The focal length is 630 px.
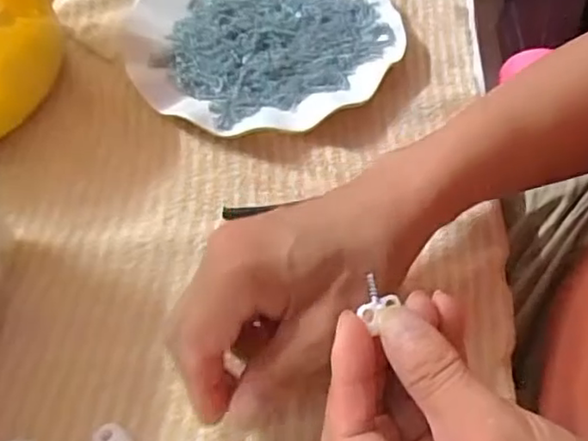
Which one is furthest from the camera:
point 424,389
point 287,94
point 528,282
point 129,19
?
point 129,19

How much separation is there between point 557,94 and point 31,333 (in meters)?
0.31

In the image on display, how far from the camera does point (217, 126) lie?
41.3 cm

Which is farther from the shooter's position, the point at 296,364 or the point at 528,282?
the point at 528,282

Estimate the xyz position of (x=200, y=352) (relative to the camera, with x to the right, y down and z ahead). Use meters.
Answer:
(-0.036, 0.056, 0.276)

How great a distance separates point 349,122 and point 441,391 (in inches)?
9.59

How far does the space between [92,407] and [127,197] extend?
0.427 feet

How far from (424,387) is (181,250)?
0.683 feet

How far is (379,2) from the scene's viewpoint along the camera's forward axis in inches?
18.24

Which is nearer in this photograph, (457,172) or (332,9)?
(457,172)

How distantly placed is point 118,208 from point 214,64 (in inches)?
4.61

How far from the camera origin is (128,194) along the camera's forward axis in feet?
1.36

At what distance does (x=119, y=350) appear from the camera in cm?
35.9

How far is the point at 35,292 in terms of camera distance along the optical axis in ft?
1.26

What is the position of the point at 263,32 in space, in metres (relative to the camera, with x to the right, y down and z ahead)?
(-0.017, -0.131, 0.457)

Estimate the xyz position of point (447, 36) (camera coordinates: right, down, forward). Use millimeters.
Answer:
(117, -138, 464)

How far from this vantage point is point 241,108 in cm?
42.3

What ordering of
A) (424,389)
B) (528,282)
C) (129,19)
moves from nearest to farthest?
(424,389), (528,282), (129,19)

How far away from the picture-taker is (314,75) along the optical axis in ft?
1.43

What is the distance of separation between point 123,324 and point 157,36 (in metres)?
0.21

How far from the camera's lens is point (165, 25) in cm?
47.7

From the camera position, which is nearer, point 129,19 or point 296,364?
point 296,364

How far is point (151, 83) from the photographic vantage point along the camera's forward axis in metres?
0.44
